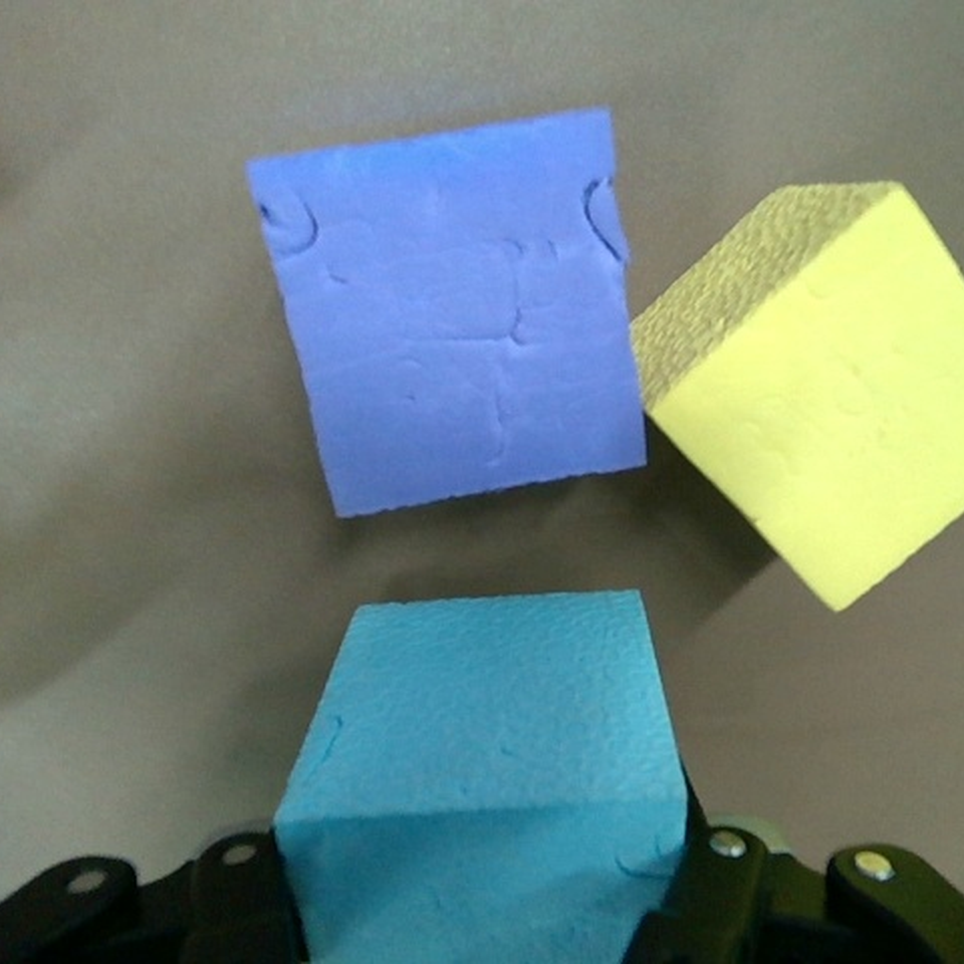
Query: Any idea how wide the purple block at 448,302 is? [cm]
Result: Maybe 5.7 cm.
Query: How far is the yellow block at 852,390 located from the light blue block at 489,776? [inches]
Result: Approximately 3.7 in.
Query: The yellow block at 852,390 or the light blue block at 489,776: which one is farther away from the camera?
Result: I think the yellow block.
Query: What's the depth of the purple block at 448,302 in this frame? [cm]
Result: It's 13.0 cm away.
